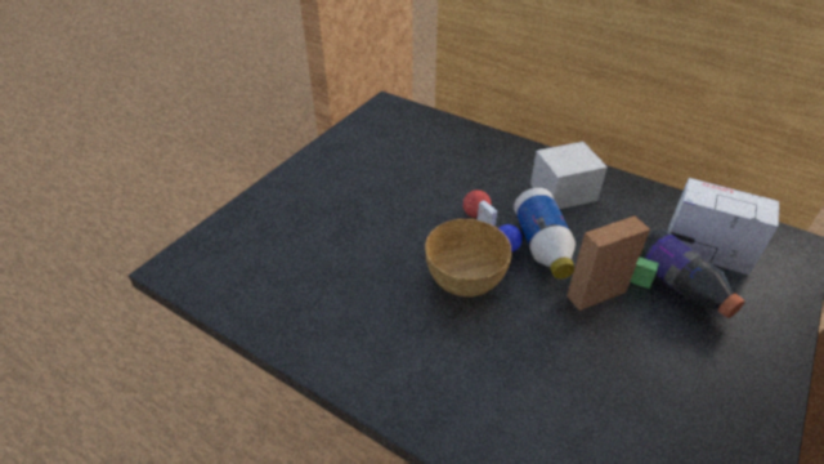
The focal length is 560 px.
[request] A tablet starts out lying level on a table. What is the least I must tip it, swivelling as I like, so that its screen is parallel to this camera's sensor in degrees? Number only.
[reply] 47
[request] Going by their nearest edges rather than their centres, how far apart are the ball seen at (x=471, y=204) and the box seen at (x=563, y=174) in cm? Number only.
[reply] 9
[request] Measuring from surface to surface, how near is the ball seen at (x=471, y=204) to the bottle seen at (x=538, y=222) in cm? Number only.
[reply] 4
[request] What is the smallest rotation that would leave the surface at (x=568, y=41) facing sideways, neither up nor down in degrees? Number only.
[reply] 0
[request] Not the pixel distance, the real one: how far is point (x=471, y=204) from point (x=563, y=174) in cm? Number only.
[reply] 14
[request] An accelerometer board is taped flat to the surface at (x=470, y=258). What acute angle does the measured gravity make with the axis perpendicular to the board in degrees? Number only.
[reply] 0
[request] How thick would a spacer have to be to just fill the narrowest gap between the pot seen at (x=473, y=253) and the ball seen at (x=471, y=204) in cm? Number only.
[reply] 5
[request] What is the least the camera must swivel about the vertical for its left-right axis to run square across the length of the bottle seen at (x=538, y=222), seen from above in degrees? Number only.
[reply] 8
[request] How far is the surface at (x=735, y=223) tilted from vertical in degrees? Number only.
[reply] 0
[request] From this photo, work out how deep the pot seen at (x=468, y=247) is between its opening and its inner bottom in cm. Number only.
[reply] 4
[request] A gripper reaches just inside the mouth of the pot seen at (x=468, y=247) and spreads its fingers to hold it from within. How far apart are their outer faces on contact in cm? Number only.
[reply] 11
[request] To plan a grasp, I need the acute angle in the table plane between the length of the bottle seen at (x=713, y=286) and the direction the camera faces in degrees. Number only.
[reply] 31
